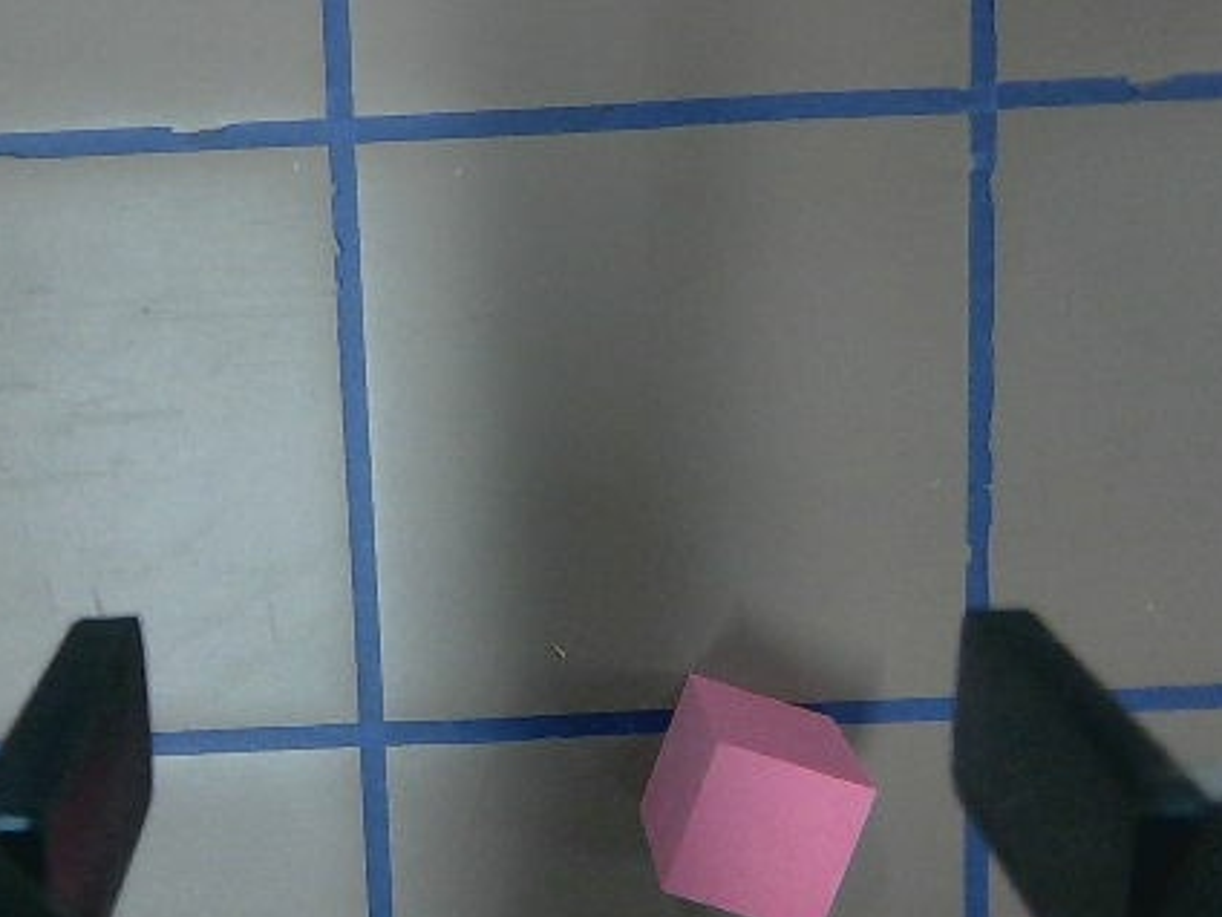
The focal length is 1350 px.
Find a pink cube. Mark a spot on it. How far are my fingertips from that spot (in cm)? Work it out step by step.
Where the fingertips would meet: pixel (549, 639), depth ≈ 15.9 cm
Pink cube: pixel (759, 800), depth ≈ 46.9 cm
Ahead = object depth - fingertip depth = 46.9 - 15.9 = 31.0 cm
Right of the fingertips ≈ 9.5 cm
Down from the fingertips ≈ 13.1 cm
Distance = √(ahead² + right² + down²) = √(31.0² + 9.5² + 13.1²) = 35.0 cm
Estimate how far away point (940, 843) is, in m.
0.536
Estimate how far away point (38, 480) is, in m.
0.519
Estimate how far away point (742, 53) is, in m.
0.497
